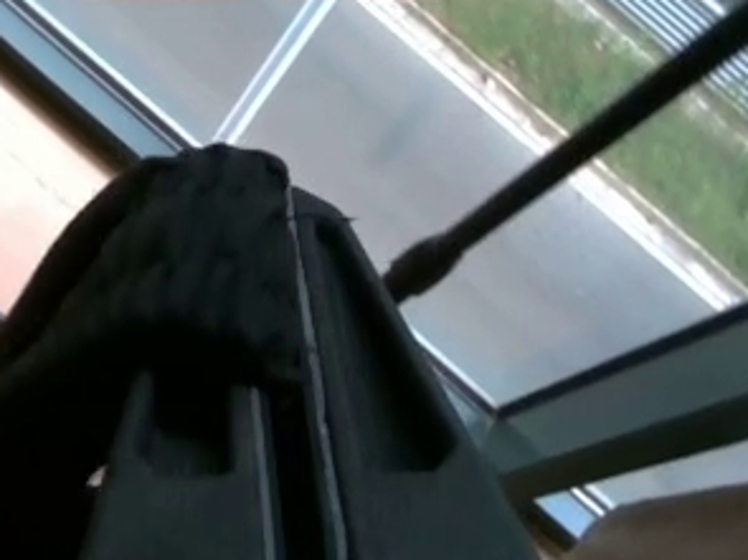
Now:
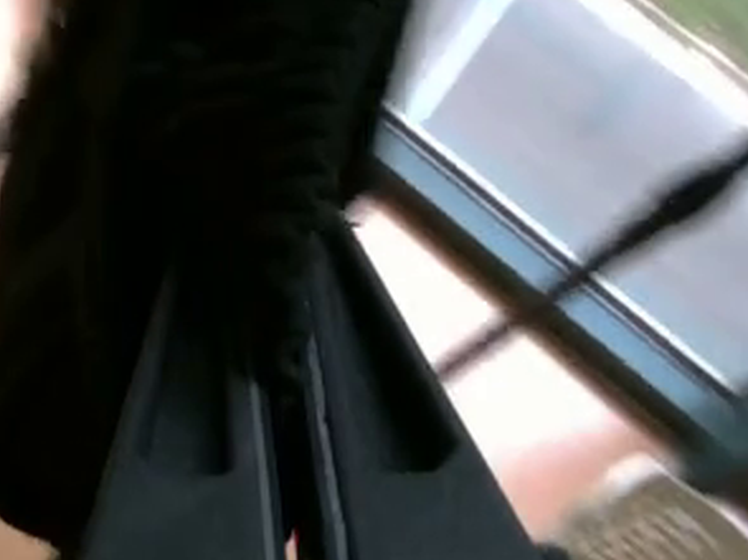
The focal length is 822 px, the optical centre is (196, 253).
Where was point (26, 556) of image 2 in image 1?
out of view
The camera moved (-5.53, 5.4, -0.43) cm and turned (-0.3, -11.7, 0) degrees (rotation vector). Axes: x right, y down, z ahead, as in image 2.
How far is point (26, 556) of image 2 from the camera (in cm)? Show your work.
Match in image 1: out of view, so can't triangulate
Estimated depth ≈ 113.6 cm
